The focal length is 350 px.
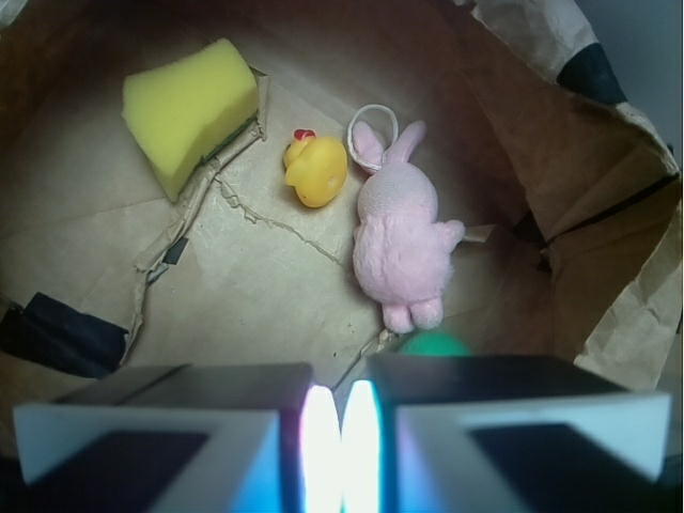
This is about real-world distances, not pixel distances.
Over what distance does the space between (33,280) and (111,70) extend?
10.8cm

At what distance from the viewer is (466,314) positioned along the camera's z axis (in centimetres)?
19.2

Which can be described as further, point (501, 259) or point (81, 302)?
point (501, 259)

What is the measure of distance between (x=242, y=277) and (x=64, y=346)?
0.088m

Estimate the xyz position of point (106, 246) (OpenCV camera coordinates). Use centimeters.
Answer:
(-10.3, -0.7, 16.2)

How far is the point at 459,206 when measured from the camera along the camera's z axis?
19.3cm

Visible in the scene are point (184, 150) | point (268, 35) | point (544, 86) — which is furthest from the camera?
point (268, 35)

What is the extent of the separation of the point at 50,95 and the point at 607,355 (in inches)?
9.62

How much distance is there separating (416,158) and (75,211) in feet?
0.563

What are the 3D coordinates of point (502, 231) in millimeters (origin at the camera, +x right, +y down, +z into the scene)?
(99, -17, 195)

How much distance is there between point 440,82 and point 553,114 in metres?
0.071

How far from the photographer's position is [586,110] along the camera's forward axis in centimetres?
10.1

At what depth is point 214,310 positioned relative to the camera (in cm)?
17.2

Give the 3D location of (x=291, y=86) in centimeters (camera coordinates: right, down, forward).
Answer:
(-1.8, -9.1, 18.0)

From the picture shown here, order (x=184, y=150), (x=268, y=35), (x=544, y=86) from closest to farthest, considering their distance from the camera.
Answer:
1. (x=544, y=86)
2. (x=184, y=150)
3. (x=268, y=35)

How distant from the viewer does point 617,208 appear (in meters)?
0.105

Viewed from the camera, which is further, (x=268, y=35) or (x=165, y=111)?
(x=268, y=35)

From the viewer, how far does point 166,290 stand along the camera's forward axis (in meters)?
0.167

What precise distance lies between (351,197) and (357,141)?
1.12 inches

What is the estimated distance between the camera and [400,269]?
149 mm

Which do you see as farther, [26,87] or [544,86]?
[26,87]

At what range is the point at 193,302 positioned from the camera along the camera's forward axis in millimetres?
170

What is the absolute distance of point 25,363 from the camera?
152 mm
